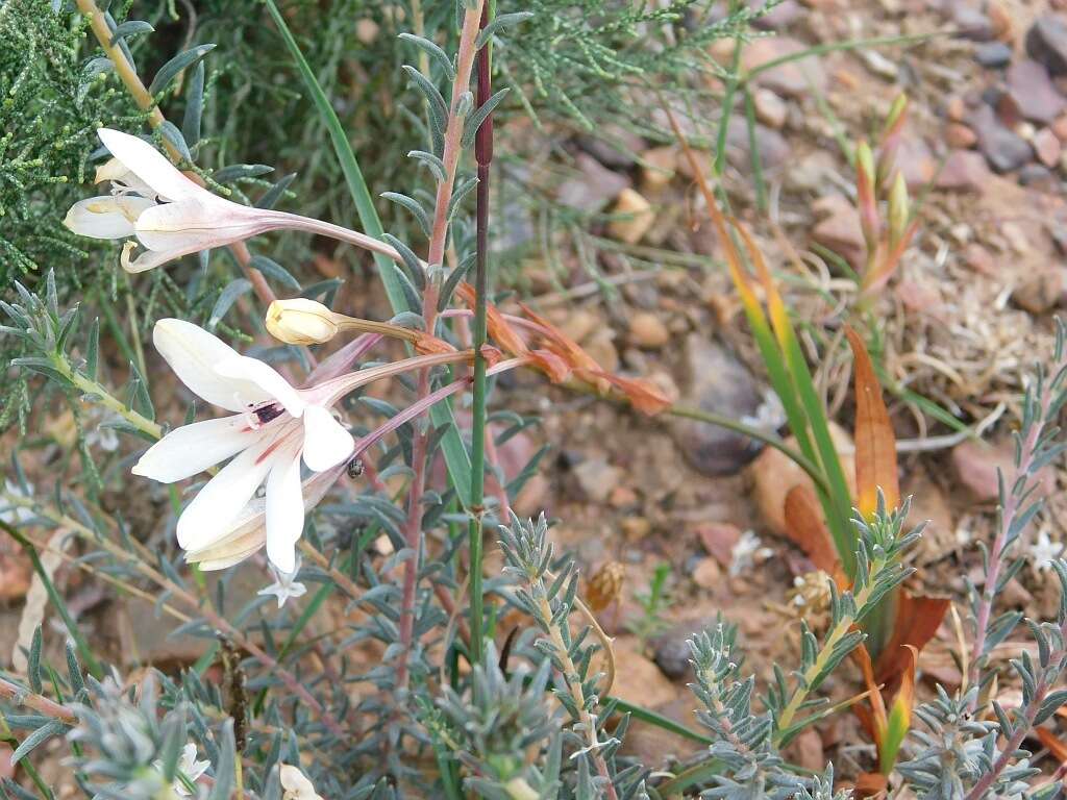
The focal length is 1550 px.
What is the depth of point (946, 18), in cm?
46.9
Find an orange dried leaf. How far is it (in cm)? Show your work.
Pixel: (873, 436)
Edges: (849, 327), (873, 514)
Span in pixels = √((873 − 849)² + (514 − 327)²) = 189 px
True span ≈ 3.6 cm
Depth = focal length × true span ÷ span in pixels = 1550 × 3.6 ÷ 189 = 29.5 cm
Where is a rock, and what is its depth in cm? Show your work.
Pixel: (716, 398)
Edges: (713, 340), (719, 475)
Span in pixels = √((719 − 713)² + (475 − 340)²) = 135 px
True span ≈ 3.3 cm
Depth = focal length × true span ÷ span in pixels = 1550 × 3.3 ÷ 135 = 37.9 cm
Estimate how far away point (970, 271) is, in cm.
40.4
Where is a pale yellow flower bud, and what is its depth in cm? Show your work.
Pixel: (301, 321)
Edges: (267, 317), (339, 326)
Span in pixels = √((339 − 267)² + (326 − 317)²) = 73 px
True span ≈ 1.0 cm
Depth = focal length × true span ÷ span in pixels = 1550 × 1.0 ÷ 73 = 21.2 cm
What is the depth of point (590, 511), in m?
0.371
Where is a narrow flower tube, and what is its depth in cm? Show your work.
Pixel: (178, 211)
Edges: (79, 202), (399, 253)
Span in pixels = √((399 − 79)² + (253 − 202)²) = 324 px
True span ≈ 4.7 cm
Depth = focal length × true span ÷ span in pixels = 1550 × 4.7 ÷ 324 = 22.5 cm
